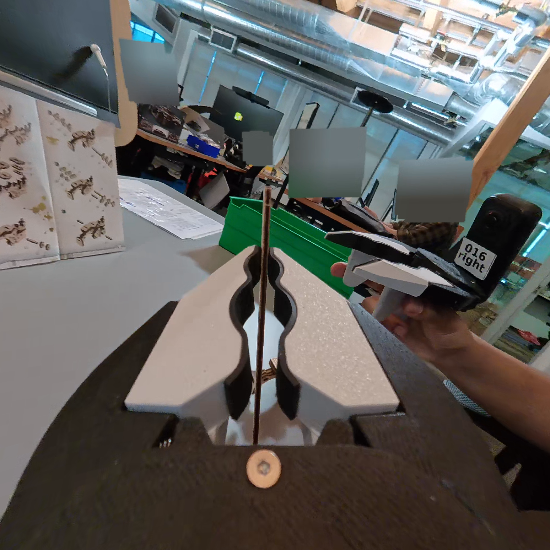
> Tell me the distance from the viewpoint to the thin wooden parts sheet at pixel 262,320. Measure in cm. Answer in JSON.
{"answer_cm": 16.3}
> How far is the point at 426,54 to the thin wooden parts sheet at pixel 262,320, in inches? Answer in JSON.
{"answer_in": 204.0}
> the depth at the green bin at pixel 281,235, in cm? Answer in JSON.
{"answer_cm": 53.6}
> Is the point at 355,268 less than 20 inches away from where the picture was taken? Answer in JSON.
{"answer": true}
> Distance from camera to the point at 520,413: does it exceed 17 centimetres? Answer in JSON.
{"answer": true}
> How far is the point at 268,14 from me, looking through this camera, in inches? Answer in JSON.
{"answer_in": 174.6}
